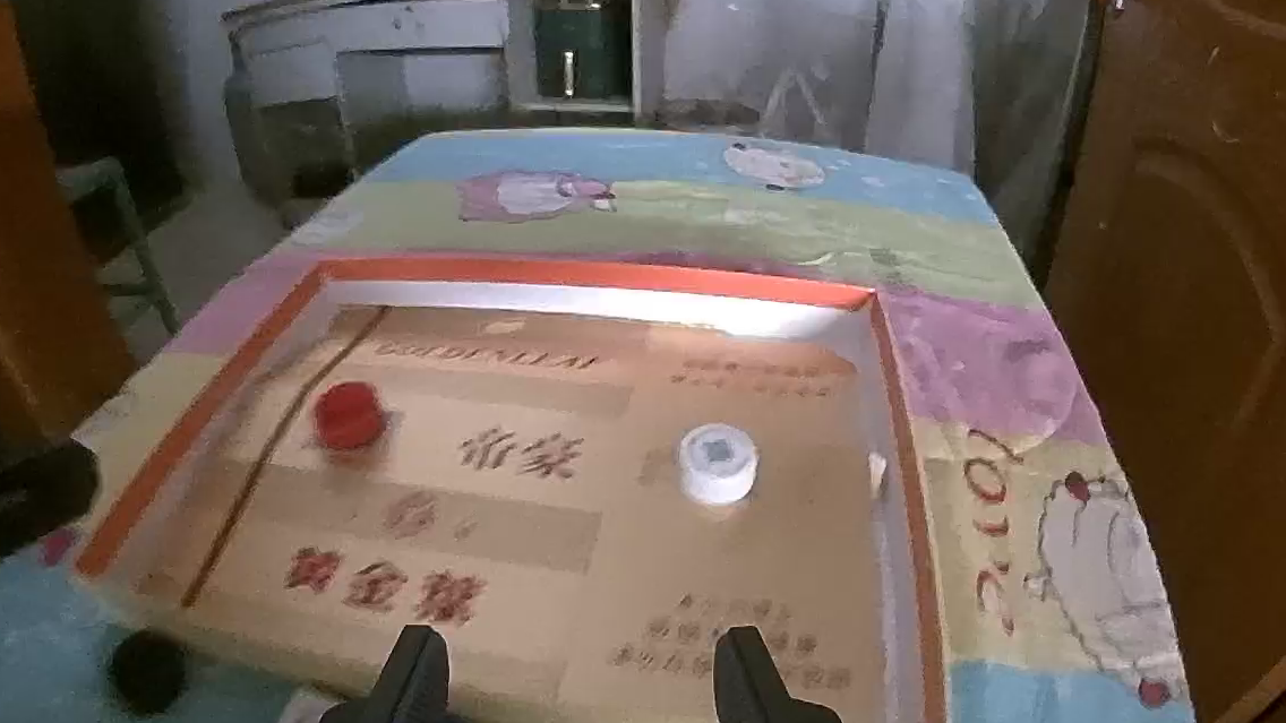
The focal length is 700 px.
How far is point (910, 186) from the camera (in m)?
0.51
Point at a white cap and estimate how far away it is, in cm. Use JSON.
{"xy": [714, 455], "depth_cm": 25.4}
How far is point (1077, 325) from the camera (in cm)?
83.0
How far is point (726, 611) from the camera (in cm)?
22.6
